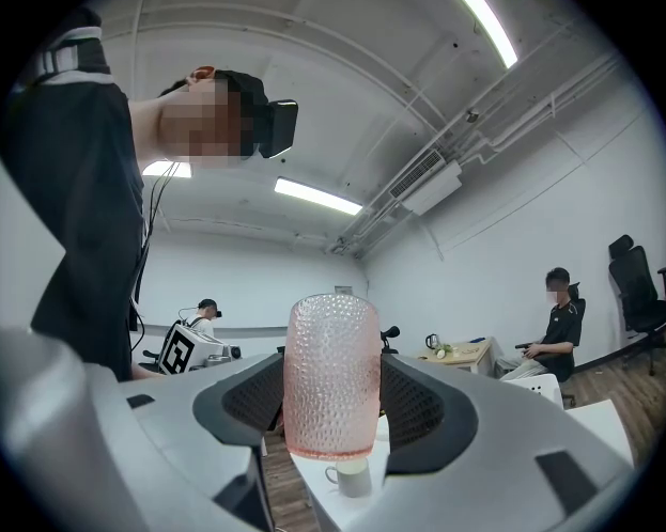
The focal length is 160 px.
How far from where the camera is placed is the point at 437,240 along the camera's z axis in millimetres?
2444

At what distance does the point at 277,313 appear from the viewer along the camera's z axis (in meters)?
2.525

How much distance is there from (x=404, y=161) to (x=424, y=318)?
2.595m

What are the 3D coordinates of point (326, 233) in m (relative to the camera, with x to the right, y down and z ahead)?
(-0.133, -0.674, 3.311)

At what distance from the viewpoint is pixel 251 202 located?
7.802ft

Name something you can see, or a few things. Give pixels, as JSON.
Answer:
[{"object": "cup", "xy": [331, 374]}]

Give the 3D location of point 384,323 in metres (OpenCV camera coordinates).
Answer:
(1.082, 1.195, 3.198)

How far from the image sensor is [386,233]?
3234 millimetres

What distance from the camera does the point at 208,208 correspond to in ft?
7.321

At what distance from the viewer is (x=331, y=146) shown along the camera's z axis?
1911 millimetres

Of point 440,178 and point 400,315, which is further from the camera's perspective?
point 400,315

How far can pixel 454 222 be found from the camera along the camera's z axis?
2207 mm

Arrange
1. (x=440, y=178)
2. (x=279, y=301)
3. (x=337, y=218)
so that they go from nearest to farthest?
(x=440, y=178) < (x=279, y=301) < (x=337, y=218)

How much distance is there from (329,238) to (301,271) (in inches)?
33.02

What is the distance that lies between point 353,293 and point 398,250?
130.9 cm

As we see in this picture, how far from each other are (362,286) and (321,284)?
3.584 feet

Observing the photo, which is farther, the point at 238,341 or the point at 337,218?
the point at 337,218

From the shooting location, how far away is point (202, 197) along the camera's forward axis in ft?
6.577
